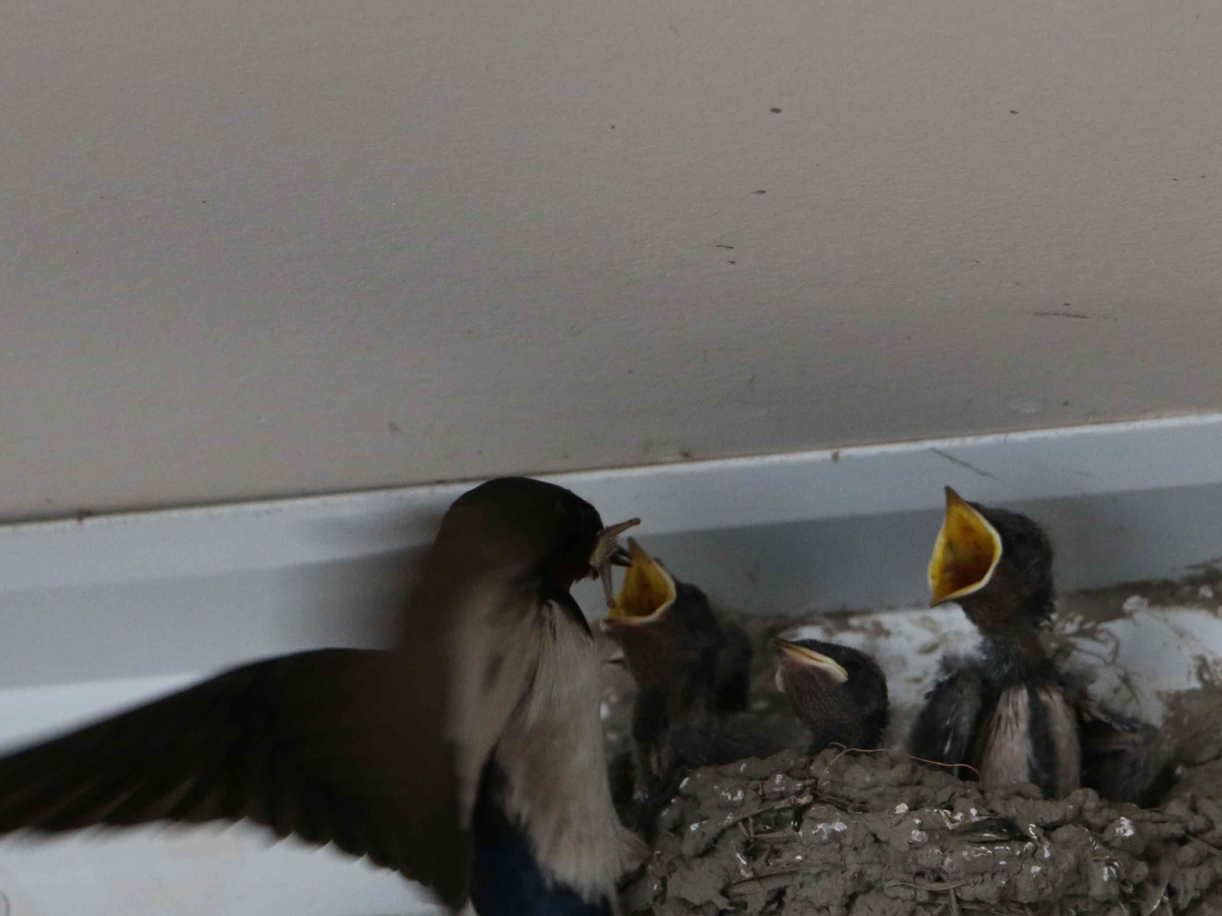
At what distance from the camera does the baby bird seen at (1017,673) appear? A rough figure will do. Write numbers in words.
Twenty inches
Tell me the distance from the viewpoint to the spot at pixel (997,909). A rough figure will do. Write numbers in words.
Eighteen inches
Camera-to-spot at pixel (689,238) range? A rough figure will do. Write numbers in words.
Eighteen inches
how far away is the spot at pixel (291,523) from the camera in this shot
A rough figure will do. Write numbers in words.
Twenty inches
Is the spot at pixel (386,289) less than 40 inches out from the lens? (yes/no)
Yes
